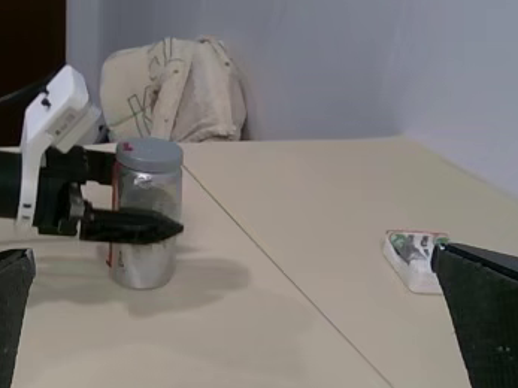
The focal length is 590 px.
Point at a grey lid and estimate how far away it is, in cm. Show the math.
Pixel: (138, 154)
Edges: (117, 155), (182, 155)
Apparent span = 182 − 117 = 65 px
True span ≈ 5.1 cm
Distance = focal length × true span ÷ apparent span = 590 × 5.1 ÷ 65 = 46.3 cm
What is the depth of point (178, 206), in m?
0.462
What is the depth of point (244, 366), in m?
0.396
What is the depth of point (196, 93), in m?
1.320
